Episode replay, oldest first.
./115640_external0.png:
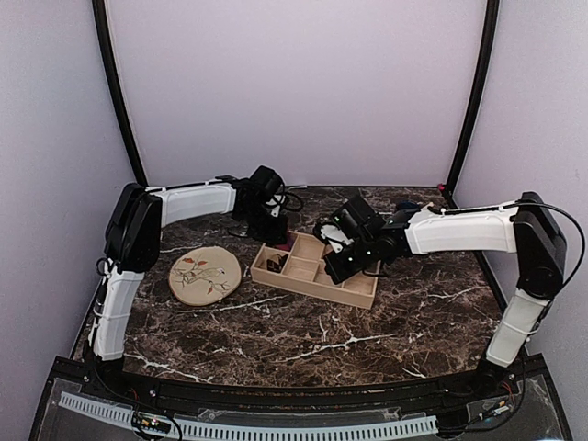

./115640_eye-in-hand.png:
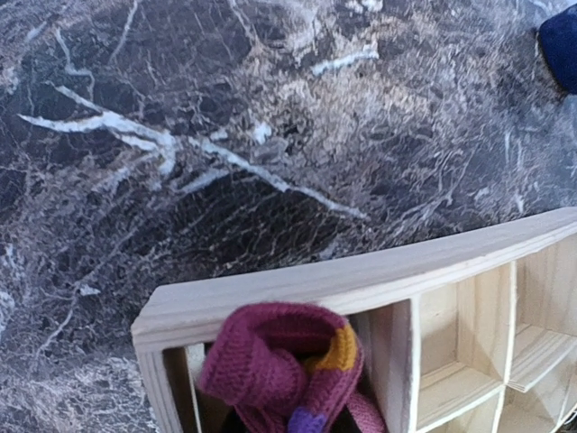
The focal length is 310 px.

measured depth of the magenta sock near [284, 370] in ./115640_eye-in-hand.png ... 64 millimetres
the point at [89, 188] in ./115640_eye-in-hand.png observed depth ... 111 millimetres
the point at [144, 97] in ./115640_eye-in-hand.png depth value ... 116 millimetres
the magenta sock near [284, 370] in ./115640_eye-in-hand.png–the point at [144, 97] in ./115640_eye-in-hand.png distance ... 116 millimetres
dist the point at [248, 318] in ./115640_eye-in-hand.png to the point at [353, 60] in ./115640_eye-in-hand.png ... 134 millimetres
